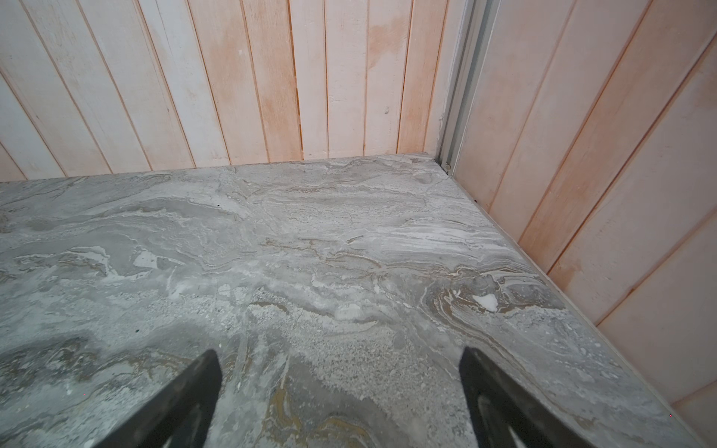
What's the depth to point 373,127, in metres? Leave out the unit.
0.457
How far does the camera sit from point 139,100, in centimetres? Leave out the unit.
40.0
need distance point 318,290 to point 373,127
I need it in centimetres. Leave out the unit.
31.4
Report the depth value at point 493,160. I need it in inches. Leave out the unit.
15.4
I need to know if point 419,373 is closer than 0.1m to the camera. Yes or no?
no
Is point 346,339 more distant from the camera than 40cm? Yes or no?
no
